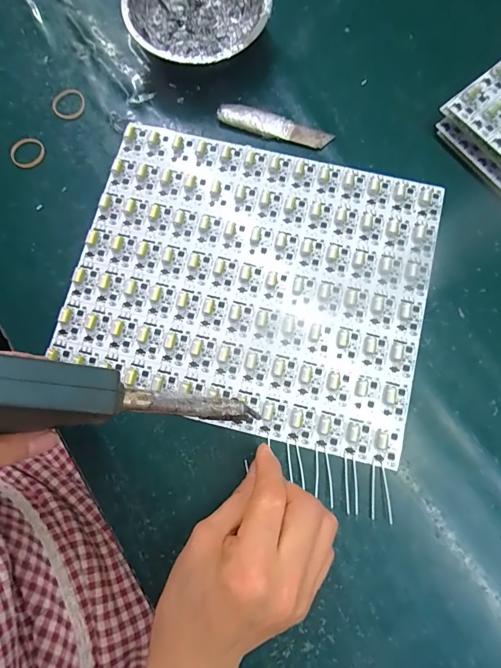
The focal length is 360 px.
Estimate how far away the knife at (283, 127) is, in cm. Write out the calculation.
Edge pixels: (217, 109), (327, 143)
Real size parallel to the image plane ~ 10.5 cm
Apparent size = sqrt((327 - 217)**2 + (143 - 109)**2) = 115 px
Depth = focal length * real size / apparent size = 360 * 10.5 / 115 = 32.9 cm
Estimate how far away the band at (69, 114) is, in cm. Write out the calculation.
Edge pixels: (51, 104), (85, 104)
Real size parallel to the image plane ~ 3.2 cm
Apparent size = 85 - 51 = 34 px
Depth = focal length * real size / apparent size = 360 * 3.2 / 34 = 33.9 cm
